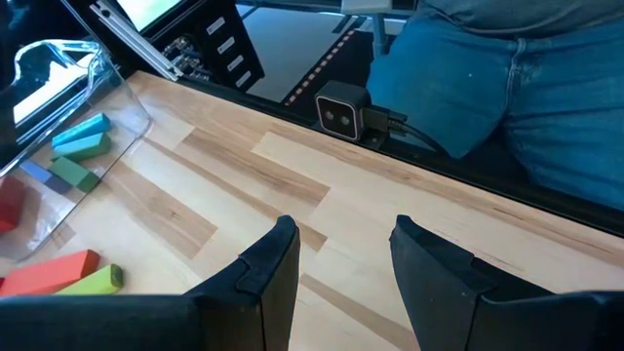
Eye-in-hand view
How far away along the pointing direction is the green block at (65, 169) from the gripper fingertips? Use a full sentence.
For the fingertips to be even with the green block at (65, 169), the arm must advance 0.260 metres.
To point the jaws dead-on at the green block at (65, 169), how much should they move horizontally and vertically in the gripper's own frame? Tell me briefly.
Go 0.312 metres left and 0.063 metres down.
